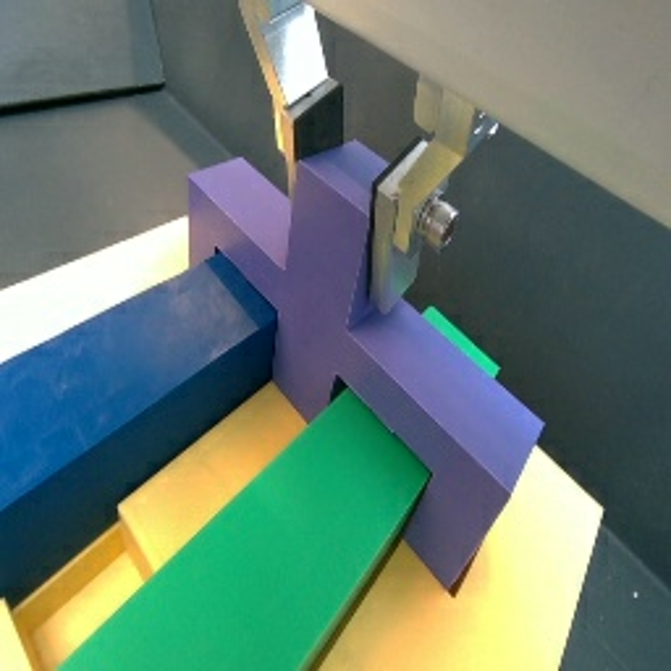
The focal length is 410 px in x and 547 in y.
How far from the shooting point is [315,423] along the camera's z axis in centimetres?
13.8

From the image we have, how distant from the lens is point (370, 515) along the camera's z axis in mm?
124

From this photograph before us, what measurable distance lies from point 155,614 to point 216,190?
0.123m

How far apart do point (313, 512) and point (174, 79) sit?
40.7 centimetres

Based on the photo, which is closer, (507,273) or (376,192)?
(376,192)

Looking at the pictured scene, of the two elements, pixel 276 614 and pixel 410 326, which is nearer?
pixel 276 614

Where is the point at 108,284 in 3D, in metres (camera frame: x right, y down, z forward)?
(-0.102, -0.018, 0.189)

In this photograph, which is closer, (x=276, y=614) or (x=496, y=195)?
(x=276, y=614)

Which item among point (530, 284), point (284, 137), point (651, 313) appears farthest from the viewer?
point (530, 284)

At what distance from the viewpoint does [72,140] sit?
1.117 ft

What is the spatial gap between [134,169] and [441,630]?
33.5 cm

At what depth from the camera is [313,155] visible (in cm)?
13.2

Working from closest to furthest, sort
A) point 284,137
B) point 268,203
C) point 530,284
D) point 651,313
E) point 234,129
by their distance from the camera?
point 284,137 → point 268,203 → point 651,313 → point 530,284 → point 234,129

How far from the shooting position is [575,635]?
0.663 feet

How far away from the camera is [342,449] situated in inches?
5.29

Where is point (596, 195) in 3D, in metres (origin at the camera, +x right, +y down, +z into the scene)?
(0.149, -0.058, 0.225)

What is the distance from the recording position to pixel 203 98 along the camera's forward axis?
0.395 meters

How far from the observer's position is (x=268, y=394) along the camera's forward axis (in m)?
0.174

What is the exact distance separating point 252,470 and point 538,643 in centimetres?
11.0

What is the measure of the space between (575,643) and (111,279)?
0.857ft

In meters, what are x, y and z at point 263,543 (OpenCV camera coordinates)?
(-0.018, 0.043, 0.111)

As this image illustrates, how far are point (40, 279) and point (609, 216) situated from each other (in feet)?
0.944

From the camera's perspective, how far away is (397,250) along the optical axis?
122mm
